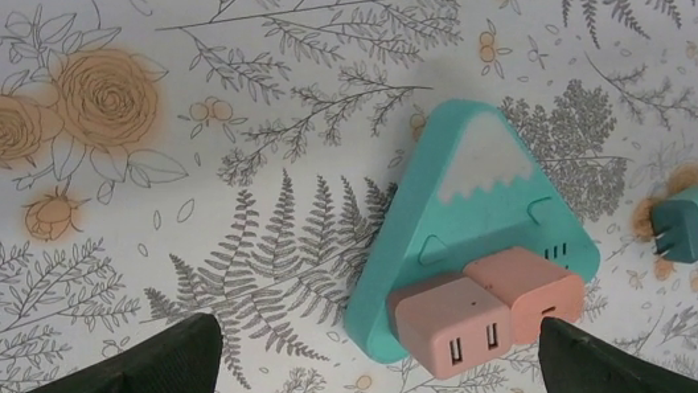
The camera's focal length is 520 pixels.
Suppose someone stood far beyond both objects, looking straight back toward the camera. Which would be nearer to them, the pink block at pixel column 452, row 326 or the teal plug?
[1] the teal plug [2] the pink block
[1]
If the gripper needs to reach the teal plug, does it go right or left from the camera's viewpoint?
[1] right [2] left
[1]
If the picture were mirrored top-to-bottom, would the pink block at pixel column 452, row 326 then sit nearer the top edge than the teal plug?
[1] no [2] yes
[2]
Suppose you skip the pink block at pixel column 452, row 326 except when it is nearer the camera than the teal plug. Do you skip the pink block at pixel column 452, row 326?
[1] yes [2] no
[2]
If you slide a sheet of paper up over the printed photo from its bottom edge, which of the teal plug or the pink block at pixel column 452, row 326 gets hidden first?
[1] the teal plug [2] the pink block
[2]
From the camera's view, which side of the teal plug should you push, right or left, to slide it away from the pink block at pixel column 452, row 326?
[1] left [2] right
[1]
